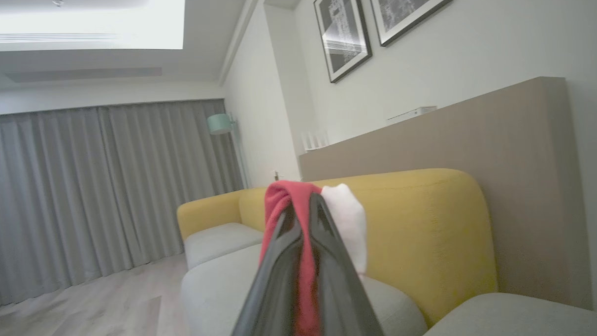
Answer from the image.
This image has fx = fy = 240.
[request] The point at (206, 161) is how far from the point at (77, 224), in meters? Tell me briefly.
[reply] About 1.66 m.
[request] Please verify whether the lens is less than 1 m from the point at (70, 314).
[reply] Nope
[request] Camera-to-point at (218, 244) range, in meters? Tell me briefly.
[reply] Roughly 1.76 m from the viewpoint.
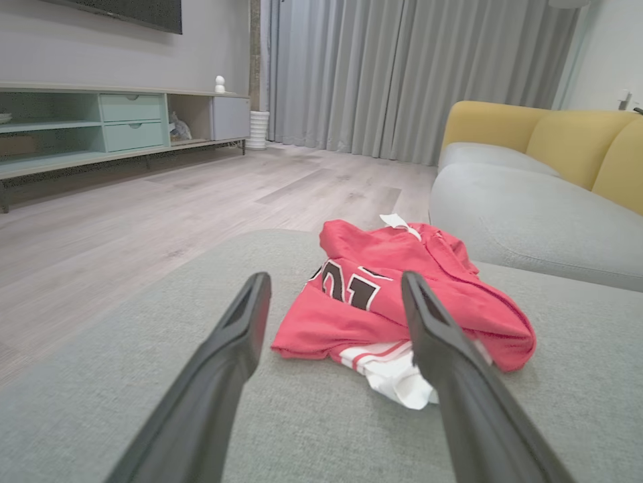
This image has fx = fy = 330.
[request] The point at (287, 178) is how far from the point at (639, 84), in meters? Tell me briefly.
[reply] About 2.15 m.
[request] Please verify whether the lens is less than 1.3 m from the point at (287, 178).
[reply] Nope
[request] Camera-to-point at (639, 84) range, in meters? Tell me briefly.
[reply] Roughly 1.71 m from the viewpoint.
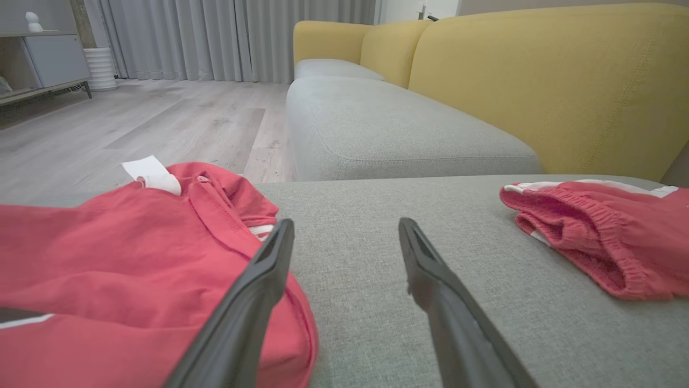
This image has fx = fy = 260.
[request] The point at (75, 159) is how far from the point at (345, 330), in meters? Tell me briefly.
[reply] About 1.60 m.
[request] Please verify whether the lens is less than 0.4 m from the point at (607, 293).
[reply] Yep
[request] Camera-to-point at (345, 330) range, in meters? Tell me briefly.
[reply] Roughly 0.15 m from the viewpoint.
